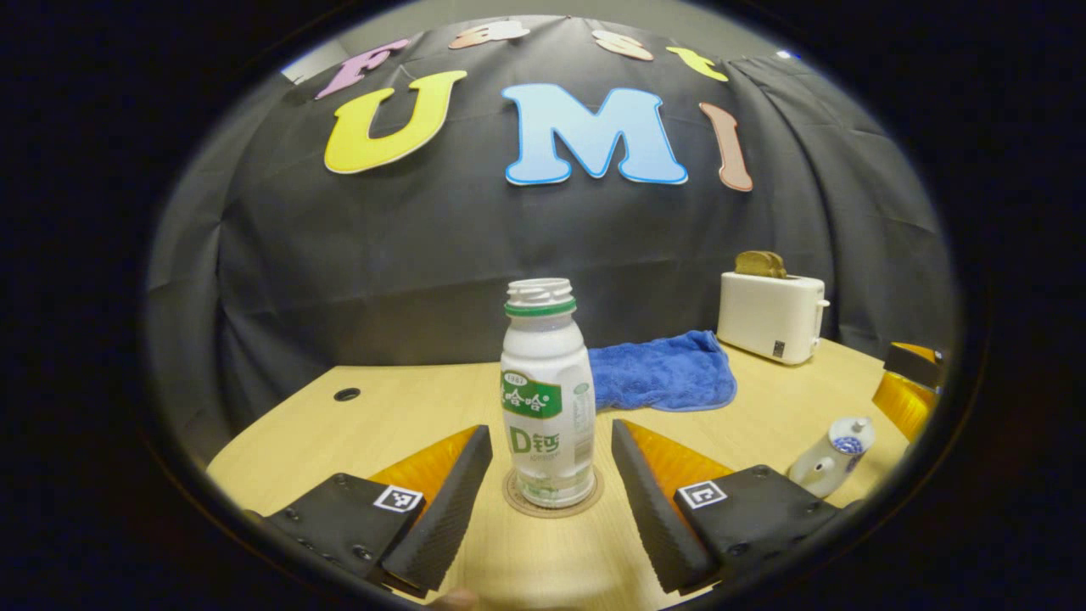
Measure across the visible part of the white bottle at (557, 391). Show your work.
True size ≈ 5.4 cm
Endpoints: (500, 397), (593, 388)
Size in the image = √((593 − 500)² + (397 − 388)²) = 93 px
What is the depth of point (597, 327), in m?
0.513
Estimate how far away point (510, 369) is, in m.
0.141
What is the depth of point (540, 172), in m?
0.429
